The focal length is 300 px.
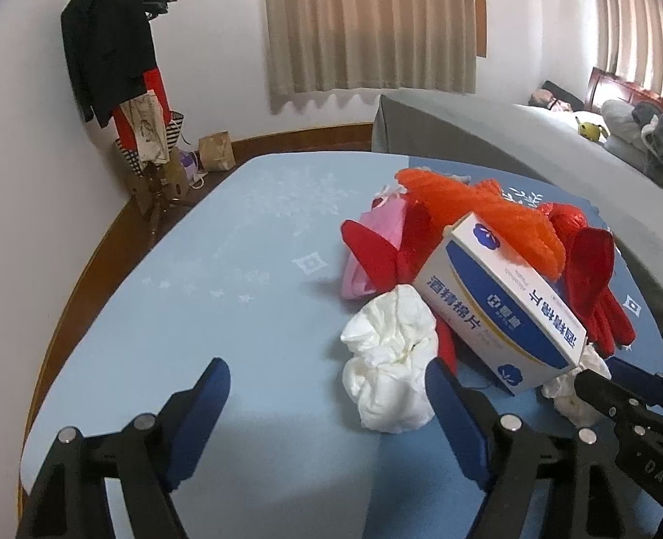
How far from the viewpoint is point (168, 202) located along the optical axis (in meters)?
1.341

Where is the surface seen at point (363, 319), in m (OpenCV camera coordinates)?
(0.019, 0.030, 0.177)

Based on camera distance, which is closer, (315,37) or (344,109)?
(315,37)

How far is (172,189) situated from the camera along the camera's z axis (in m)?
1.485

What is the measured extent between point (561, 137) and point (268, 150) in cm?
184.6

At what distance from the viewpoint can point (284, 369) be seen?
7.45 inches

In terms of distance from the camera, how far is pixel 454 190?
0.181 metres

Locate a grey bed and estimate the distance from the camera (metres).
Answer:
[496, 128], 0.866 metres

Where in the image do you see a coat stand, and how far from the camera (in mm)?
(117, 75), 666 mm

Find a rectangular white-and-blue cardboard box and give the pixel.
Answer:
(503, 310)

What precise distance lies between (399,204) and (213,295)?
173mm

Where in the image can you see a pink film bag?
(391,220)

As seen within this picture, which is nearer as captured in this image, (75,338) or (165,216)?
(75,338)

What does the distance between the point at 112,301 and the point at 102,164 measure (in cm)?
133.6

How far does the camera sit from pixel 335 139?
207.0 cm

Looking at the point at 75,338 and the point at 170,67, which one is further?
the point at 170,67

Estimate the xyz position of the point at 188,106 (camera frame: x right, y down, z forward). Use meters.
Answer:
(-0.967, -1.132, 1.661)

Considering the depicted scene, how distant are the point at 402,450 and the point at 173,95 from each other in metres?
2.214

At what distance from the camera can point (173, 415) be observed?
2.73 inches

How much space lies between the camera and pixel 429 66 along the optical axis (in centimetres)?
172.5

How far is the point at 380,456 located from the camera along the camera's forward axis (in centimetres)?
14.2
